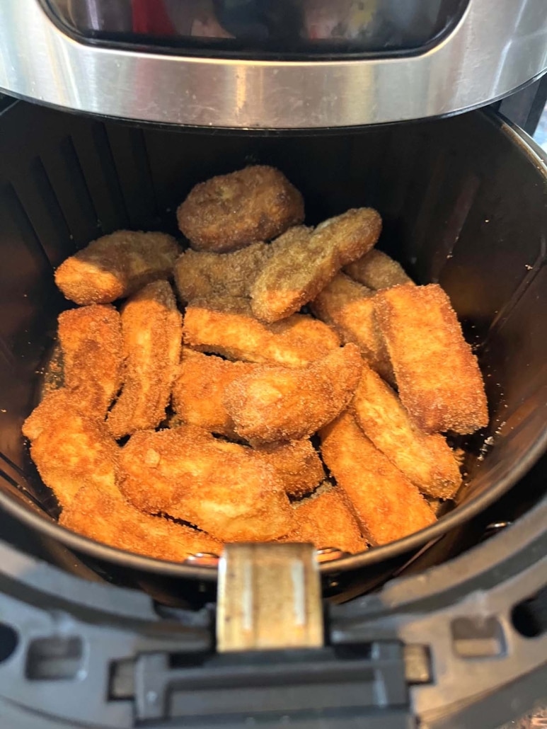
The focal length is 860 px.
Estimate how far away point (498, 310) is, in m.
0.37
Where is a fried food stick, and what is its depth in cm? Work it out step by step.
Location: (205, 483)
Edge pixels: (122, 453), (291, 517)
Apparent span = sqrt((291 - 122)^2 + (517 - 453)^2) = 181 px
Actual span ≈ 7.0 cm
Depth = focal length * actual span / apparent span = 860 * 7.0 / 181 = 33.3 cm
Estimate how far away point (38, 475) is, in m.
0.37
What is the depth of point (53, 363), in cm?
41.2
